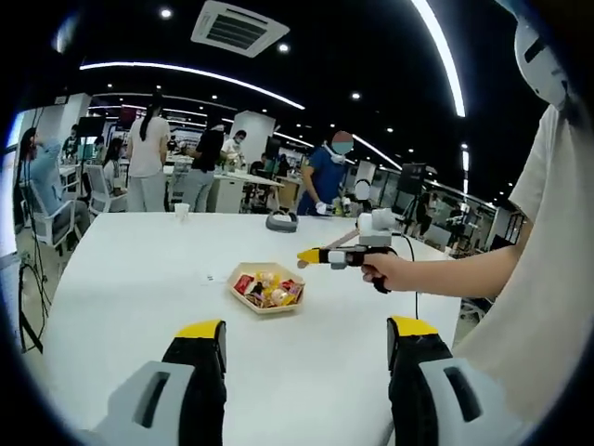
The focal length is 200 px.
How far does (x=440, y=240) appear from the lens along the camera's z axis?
13.984 ft

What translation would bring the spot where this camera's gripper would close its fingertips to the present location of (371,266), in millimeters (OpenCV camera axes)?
(135, 20, 233)

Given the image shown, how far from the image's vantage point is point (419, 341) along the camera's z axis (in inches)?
2.81

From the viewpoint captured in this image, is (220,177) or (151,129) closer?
(151,129)

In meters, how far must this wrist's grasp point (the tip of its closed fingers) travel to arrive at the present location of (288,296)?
0.359

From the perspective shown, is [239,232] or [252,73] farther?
[252,73]

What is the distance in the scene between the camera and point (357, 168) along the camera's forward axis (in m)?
5.325

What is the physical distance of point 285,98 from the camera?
3.520 m

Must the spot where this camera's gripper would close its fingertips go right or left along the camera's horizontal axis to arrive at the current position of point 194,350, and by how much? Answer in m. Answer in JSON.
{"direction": "left", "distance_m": 0.048}

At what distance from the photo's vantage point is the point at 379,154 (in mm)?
5202

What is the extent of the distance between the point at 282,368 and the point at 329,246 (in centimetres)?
25.7

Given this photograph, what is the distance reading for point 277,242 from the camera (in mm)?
847

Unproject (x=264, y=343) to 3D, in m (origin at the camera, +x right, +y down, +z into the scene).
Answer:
(-0.075, 0.226, 0.339)

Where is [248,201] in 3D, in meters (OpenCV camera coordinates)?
(-1.184, -0.611, 4.120)

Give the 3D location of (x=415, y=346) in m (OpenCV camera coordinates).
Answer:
(0.052, 0.054, 0.069)

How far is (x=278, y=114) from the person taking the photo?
4949 millimetres

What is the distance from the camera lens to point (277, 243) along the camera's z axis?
0.839m

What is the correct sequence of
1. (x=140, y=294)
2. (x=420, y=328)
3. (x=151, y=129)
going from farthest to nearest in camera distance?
(x=151, y=129), (x=140, y=294), (x=420, y=328)

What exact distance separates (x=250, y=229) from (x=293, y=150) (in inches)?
197.36

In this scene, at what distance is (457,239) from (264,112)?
636.7 centimetres

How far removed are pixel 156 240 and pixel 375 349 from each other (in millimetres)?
759

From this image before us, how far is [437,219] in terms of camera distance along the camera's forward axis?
177.87 inches

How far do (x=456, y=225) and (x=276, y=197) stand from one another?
15.624 feet

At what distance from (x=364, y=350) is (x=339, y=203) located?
153.7 cm

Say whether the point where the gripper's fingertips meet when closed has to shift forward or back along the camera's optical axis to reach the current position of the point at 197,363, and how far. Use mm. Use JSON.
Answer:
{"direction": "back", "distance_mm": 64}

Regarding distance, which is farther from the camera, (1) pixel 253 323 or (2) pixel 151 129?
(2) pixel 151 129

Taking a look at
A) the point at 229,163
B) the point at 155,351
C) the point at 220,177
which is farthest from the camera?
the point at 229,163
